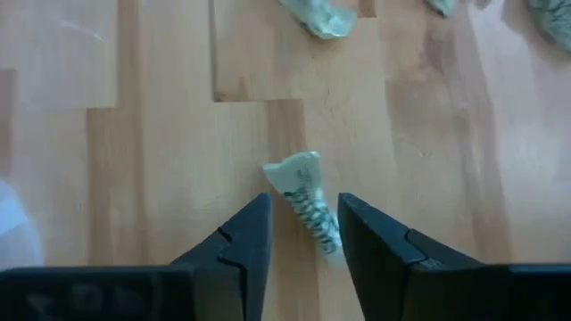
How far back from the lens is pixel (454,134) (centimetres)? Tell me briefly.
Maybe 14.8 cm.
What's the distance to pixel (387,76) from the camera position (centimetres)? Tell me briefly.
14.9 cm.
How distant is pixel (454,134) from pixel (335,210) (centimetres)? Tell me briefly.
Somewhere around 7.5 cm.
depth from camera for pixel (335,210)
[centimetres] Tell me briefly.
Its depth is about 13.6 cm.
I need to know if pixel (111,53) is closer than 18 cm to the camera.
Yes
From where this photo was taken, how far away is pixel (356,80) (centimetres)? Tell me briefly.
Somewhere near 14.7 cm.
